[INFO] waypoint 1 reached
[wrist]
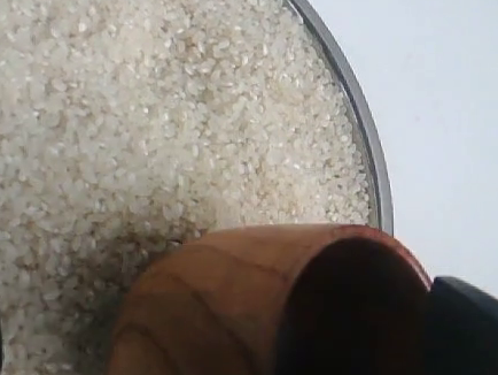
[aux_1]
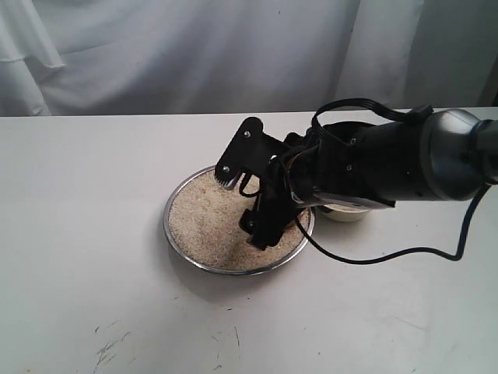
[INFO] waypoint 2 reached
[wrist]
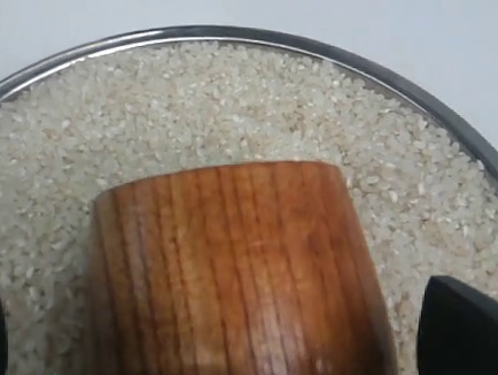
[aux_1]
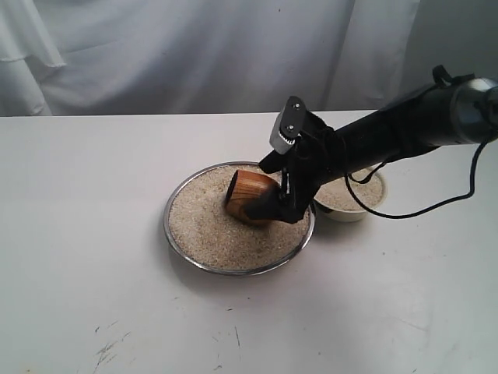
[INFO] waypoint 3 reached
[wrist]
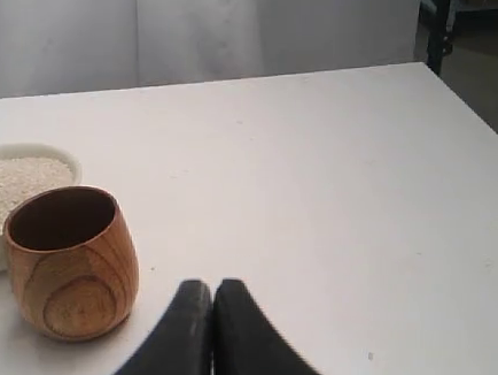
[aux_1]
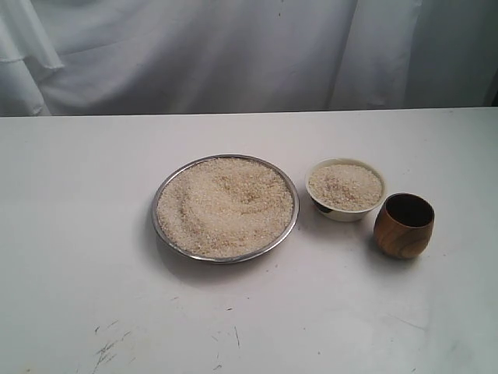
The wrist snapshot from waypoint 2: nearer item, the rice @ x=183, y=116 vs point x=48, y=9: the rice @ x=183, y=116
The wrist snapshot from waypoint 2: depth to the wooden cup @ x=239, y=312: 10.7cm
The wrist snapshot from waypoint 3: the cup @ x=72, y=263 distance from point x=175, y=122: 30.5cm
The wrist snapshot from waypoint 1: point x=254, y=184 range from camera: 20.7cm
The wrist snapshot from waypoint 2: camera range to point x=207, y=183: 11.6cm
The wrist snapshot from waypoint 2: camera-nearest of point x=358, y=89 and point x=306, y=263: point x=306, y=263
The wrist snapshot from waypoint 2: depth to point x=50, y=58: 21.5cm
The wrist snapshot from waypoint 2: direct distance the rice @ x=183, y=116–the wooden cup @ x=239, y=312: 11.4cm
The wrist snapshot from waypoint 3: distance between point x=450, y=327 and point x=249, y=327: 28.4cm
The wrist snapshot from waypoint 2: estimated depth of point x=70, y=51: 21.7cm
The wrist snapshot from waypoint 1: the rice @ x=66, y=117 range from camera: 17.1cm
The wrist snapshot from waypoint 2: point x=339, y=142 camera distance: 21.0cm
